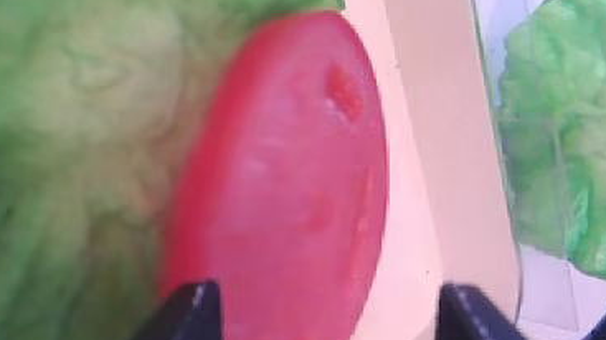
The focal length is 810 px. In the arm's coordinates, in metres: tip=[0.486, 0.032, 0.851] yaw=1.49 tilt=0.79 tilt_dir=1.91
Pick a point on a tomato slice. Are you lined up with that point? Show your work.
Tomato slice: pixel (283, 205)
Spot straight below the gripper: (205, 274)
Gap right in the image ≈ 0.018 m
Gap up in the image ≈ 0.011 m
Image right, in the arm's axes = (cos(yaw), sin(yaw)) = (cos(1.49), sin(1.49)) = (0.081, 0.997)
Image up, in the arm's axes = (-sin(yaw), cos(yaw)) = (-0.997, 0.081)
Move = gap right * image right + gap up * image up = 0.018 * (0.081, 0.997) + 0.011 * (-0.997, 0.081) = (-0.010, 0.019) m
Target = tip + move = (0.486, 0.032) + (-0.010, 0.019) = (0.476, 0.051) m
Length of the move = sqrt((-0.010)^2 + 0.019^2) = 0.021 m
Lined up (within 0.02 m)? 0.021 >= 0.02, so no
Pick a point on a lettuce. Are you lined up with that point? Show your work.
Lettuce: pixel (12, 99)
Spot straight below the gripper: (205, 274)
Gap right in the image ≈ -0.026 m
Gap up in the image ≈ 0.031 m
Image right, in the arm's axes = (cos(yaw), sin(yaw)) = (cos(1.49), sin(1.49)) = (0.081, 0.997)
Image up, in the arm's axes = (-sin(yaw), cos(yaw)) = (-0.997, 0.081)
Move = gap right * image right + gap up * image up = -0.026 * (0.081, 0.997) + 0.031 * (-0.997, 0.081) = (-0.033, -0.023) m
Target = tip + move = (0.486, 0.032) + (-0.033, -0.023) = (0.453, 0.009) m
Length of the move = sqrt((-0.033)^2 + (-0.023)^2) = 0.040 m
Lined up (within 0.02 m)? 0.040 >= 0.02, so no
